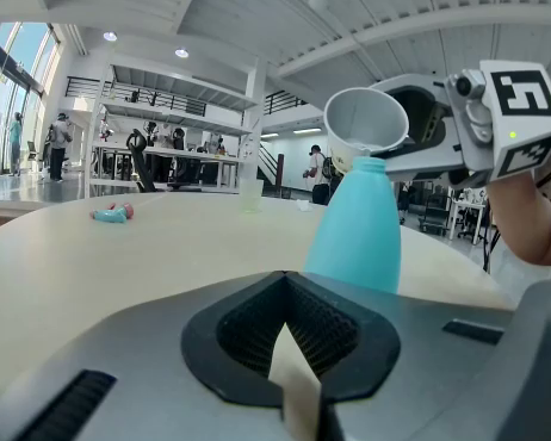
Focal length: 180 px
Query: Between the container near x=354, y=231 and point x=210, y=41, what's closest to the camera?
Result: the container near x=354, y=231
Query: Point x=186, y=57 or point x=121, y=106: which one is farther away from the camera?
Result: point x=186, y=57
Query: How far is it from point x=330, y=36 over to the container near x=354, y=231? Roughly is fine.
Result: approximately 3.0 metres
